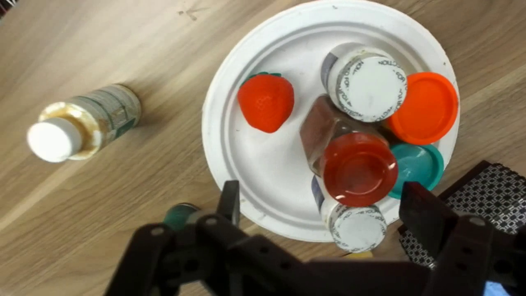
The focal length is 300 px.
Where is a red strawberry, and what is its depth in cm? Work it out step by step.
Position in the image: (265, 103)
Edge pixels: (246, 122), (285, 78)
Size in pixels = √((285 − 246)² + (122 − 78)²) = 59 px
Actual size ≈ 4.5 cm
Depth = focal length × actual size ÷ size in pixels = 300 × 4.5 ÷ 59 = 22.9 cm
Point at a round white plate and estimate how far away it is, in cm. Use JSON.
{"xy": [270, 173], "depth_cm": 29.4}
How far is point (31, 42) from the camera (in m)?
0.26
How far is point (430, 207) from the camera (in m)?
0.13
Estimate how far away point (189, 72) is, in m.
0.26
